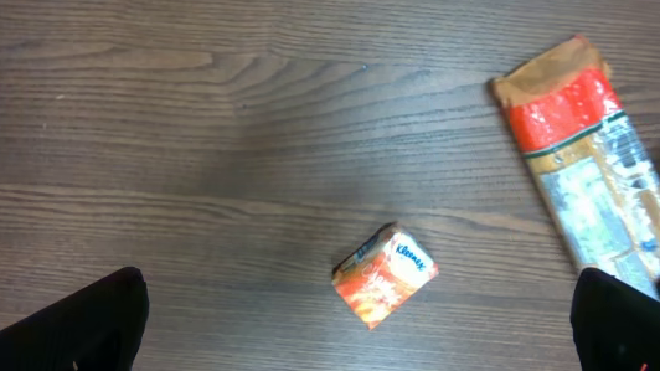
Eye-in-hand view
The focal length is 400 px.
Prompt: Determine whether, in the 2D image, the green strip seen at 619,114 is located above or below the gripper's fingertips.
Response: above

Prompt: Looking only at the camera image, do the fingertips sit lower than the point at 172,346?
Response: no

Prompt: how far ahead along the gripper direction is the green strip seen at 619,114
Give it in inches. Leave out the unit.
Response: 9.3

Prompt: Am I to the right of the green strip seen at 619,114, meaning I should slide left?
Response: no

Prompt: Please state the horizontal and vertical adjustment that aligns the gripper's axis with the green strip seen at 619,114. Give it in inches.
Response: right: 8.6, down: 1.8

